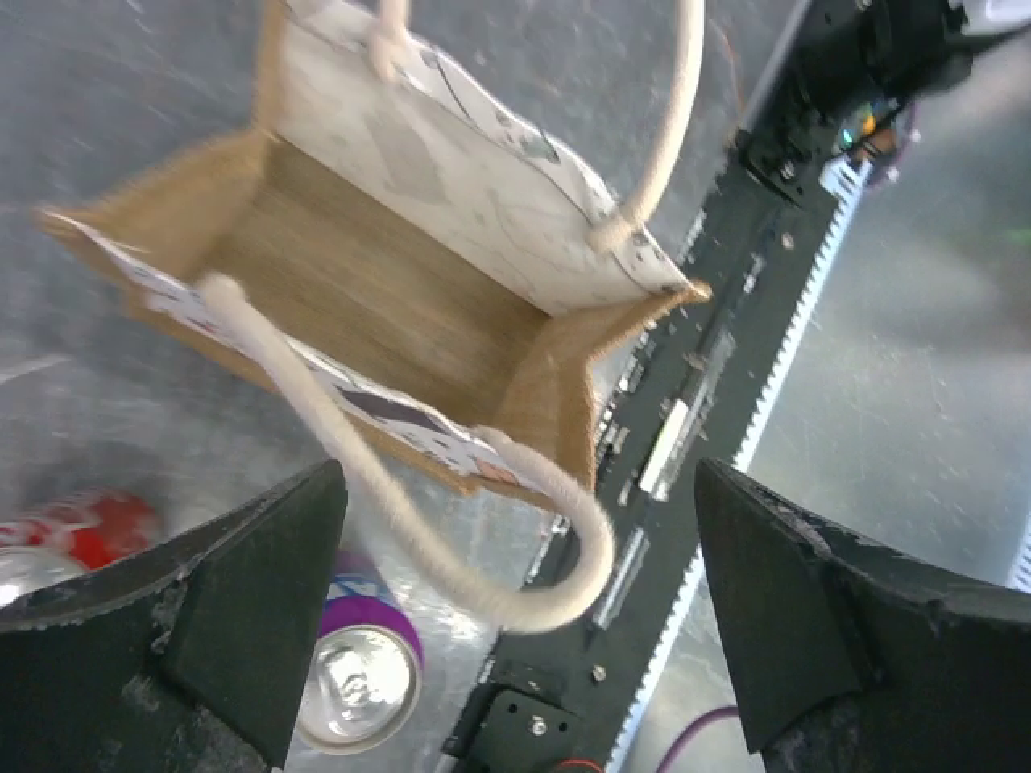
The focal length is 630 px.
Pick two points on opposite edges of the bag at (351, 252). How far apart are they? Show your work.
Physical span ≈ 22.0 cm
Opposite edges: (74, 252), (661, 252)
Span in the image = 661 - 74 = 587 px
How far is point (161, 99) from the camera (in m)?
0.33
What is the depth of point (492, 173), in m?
0.28
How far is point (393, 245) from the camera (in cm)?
37.7
